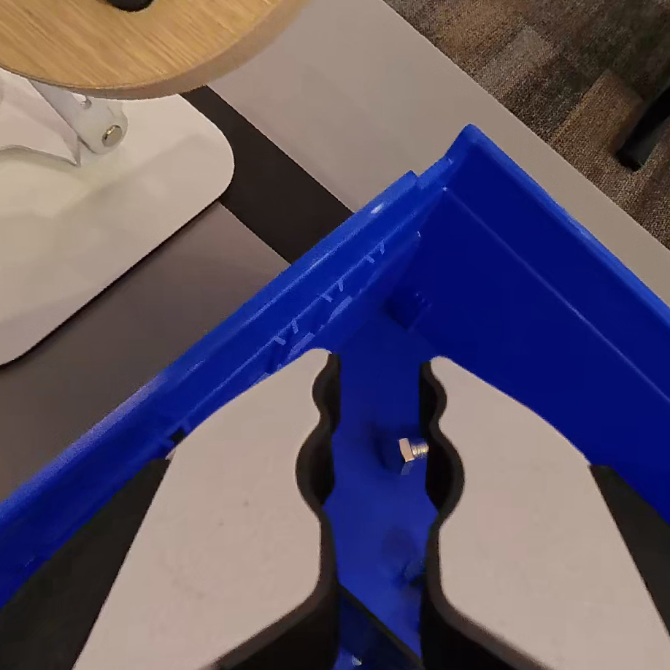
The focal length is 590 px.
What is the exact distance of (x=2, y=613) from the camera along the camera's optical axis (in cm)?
7.1

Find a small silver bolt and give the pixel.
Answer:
(410, 450)

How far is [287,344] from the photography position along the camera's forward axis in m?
0.198

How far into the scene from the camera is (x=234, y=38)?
0.101m

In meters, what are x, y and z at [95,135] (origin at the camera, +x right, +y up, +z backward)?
(-0.095, 0.078, -0.260)

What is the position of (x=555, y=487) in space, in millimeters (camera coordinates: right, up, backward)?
(34, -24, -85)

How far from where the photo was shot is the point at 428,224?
246 mm

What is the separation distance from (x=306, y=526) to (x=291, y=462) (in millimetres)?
15

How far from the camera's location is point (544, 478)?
8.7 cm

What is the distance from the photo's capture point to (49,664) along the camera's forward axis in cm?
6.4

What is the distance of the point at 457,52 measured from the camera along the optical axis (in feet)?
5.209

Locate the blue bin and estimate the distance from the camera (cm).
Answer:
(628,378), 22.5 cm

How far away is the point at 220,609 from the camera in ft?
0.227
